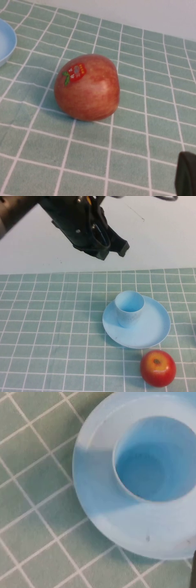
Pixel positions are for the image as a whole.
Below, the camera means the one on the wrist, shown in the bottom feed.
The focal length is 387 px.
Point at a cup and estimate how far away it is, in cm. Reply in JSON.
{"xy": [158, 459], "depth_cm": 42.1}
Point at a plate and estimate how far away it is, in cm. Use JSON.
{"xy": [100, 481], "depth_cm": 41.8}
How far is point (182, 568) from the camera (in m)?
0.410
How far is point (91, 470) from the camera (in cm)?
41.9
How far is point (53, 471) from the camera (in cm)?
43.0
